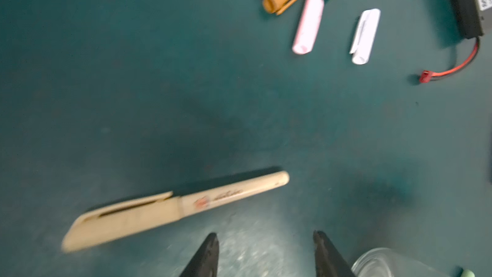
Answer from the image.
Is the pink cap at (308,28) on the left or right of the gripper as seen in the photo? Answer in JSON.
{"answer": "right"}
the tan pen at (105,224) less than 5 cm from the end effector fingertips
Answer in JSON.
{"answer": false}
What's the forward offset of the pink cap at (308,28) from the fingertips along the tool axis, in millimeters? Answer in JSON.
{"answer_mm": 135}
